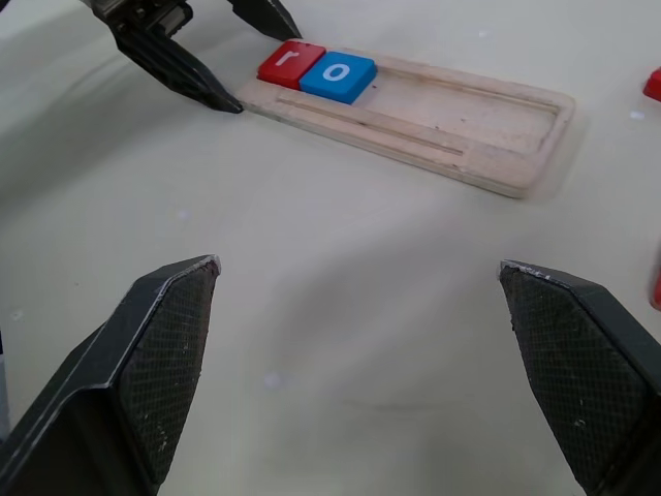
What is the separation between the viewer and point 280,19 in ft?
0.82

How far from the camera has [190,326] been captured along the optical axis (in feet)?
0.27

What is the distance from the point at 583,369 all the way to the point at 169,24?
0.884ft

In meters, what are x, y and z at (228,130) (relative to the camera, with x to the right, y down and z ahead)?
(-0.053, -0.064, 0.224)

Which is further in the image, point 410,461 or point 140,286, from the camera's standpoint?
point 410,461

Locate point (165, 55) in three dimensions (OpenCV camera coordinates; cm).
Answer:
(-9.1, -10.9, 22.9)

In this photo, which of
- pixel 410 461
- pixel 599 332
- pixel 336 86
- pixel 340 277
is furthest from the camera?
pixel 336 86

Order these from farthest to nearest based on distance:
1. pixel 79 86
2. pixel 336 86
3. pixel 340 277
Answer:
pixel 79 86, pixel 336 86, pixel 340 277

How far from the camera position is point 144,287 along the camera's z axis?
2.89 inches

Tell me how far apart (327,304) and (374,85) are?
0.13 m

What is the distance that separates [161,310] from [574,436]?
75 mm

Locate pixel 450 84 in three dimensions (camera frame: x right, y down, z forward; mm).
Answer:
(63, -82, 204)

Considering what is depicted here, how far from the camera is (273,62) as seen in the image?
235mm

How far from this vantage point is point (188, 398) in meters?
0.08

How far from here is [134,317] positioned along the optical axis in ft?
0.22

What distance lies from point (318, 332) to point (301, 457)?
4.2 cm

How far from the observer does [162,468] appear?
68mm

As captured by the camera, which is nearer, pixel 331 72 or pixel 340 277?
pixel 340 277

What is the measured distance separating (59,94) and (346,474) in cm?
31.8

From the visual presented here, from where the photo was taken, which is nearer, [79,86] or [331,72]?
[331,72]

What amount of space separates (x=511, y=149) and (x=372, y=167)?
0.06 meters

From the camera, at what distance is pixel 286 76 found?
22.5 centimetres

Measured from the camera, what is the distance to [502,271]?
103mm
